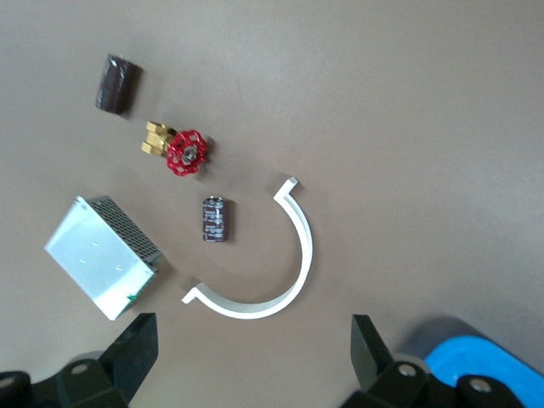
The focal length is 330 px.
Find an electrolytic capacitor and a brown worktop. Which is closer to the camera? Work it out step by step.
Electrolytic capacitor: pixel (214, 220), depth ≈ 36.5 cm
Brown worktop: pixel (408, 127), depth ≈ 32.1 cm
Depths: 32.1 < 36.5
Answer: brown worktop
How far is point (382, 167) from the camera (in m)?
0.33
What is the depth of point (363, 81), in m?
0.32
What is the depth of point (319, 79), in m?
0.33
